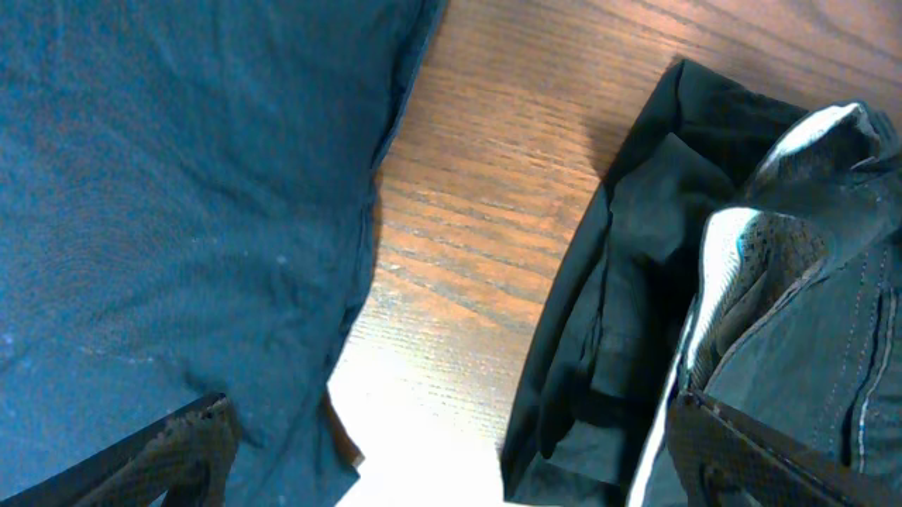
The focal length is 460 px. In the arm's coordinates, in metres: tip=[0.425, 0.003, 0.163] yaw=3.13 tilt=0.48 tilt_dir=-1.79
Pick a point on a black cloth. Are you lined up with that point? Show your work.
Black cloth: pixel (709, 127)
Spot straight below the gripper: (421, 314)
Offset right in the image ≈ 0.173 m
Offset up in the image ≈ 0.114 m
Image right, in the arm's axes = (cos(yaw), sin(yaw)) = (cos(3.13), sin(3.13)) = (-1.000, 0.012)
Image up, in the arm's axes = (-sin(yaw), cos(yaw)) = (-0.012, -1.000)
Move = offset right × image right + offset up × image up = 0.173 × (-1.000, 0.012) + 0.114 × (-0.012, -1.000) = (-0.174, -0.112) m
Goal = tip + move = (0.425, 0.003) + (-0.174, -0.112) = (0.251, -0.109) m
Distance to move = √((-0.174)² + (-0.112)²) = 0.207 m
Lined up (within 0.02 m)? 0.207 ≥ 0.02, so no
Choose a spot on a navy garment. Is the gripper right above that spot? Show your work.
Navy garment: pixel (202, 113)
Spot straight below the gripper: (421, 314)
Offset right in the image ≈ -0.093 m
Offset up in the image ≈ 0.091 m
Image right, in the arm's axes = (cos(yaw), sin(yaw)) = (cos(3.13), sin(3.13)) = (-1.000, 0.012)
Image up, in the arm's axes = (-sin(yaw), cos(yaw)) = (-0.012, -1.000)
Move = offset right × image right + offset up × image up = -0.093 × (-1.000, 0.012) + 0.091 × (-0.012, -1.000) = (0.092, -0.092) m
Goal = tip + move = (0.425, 0.003) + (0.092, -0.092) = (0.517, -0.089) m
Distance to move = √(0.092² + (-0.092)²) = 0.130 m
Lined up (within 0.02 m)? 0.130 ≥ 0.02, so no
